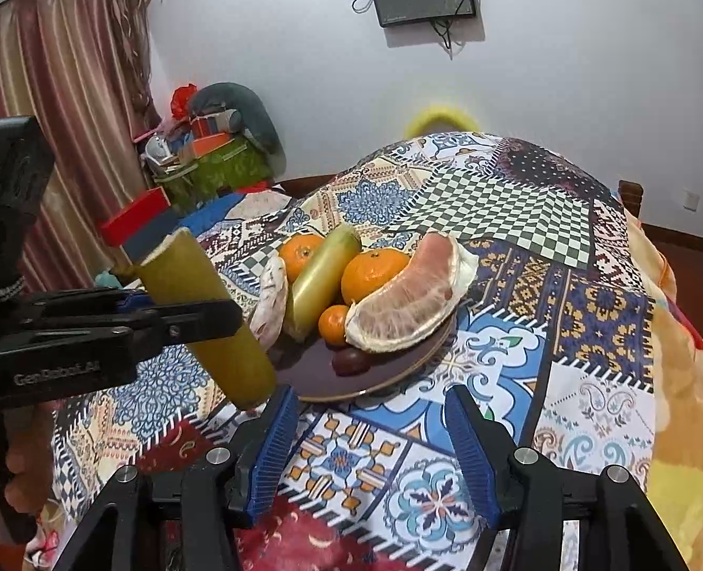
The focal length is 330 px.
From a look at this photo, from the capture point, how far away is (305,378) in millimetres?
244

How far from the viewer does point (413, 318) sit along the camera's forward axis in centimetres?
23.9

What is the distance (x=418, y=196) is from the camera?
494 millimetres

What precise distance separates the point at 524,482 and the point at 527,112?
1.452 m

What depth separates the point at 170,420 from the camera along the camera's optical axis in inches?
9.41

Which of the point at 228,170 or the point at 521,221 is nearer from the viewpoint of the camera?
the point at 521,221

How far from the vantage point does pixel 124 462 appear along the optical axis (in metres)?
0.195

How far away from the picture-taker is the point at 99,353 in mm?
79

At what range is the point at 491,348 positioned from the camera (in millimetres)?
226

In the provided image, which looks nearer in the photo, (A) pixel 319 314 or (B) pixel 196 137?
(A) pixel 319 314

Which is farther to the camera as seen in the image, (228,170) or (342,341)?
(228,170)

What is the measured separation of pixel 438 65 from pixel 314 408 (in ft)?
4.622

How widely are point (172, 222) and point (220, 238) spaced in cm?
81.7

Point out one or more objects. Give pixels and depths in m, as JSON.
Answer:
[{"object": "patchwork cloth", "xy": [564, 333], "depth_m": 0.226}, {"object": "dark grape-like fruit", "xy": [350, 362], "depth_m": 0.235}, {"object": "plate", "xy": [389, 370], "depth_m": 0.224}]

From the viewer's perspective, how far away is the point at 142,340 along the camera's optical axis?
101 millimetres

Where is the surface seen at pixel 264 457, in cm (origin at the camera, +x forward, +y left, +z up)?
(7.7, 2.4, -4.6)

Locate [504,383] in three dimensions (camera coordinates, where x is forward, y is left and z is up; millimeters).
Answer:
(198, -104, -66)

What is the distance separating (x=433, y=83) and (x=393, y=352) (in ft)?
4.433
